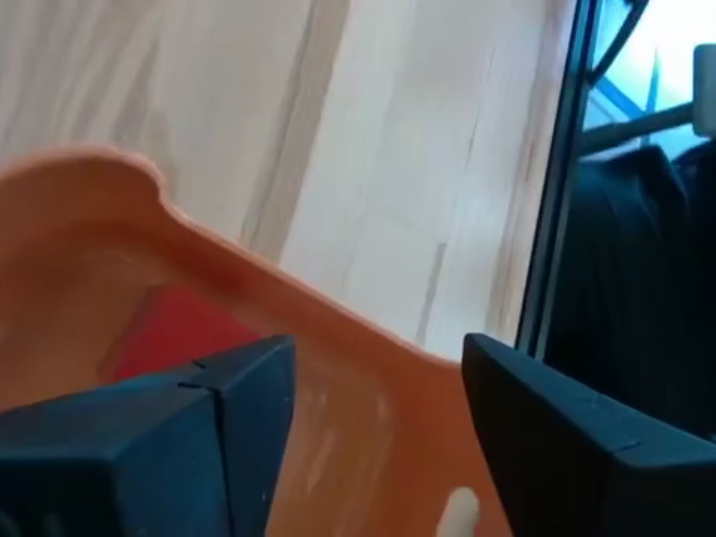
1. I need the actual distance from the point at (348, 155) to the point at (470, 363), not the on-screen one. A rough figure will do. Say it as you would aloud.
Four inches
2. Give an estimate of the distance between the point at (516, 82) and the point at (54, 390). A rough figure will do. Say it as you would aloud.
Nine inches
3. am i right that the point at (185, 202) is further from camera than the point at (367, 170)
True or false?
False
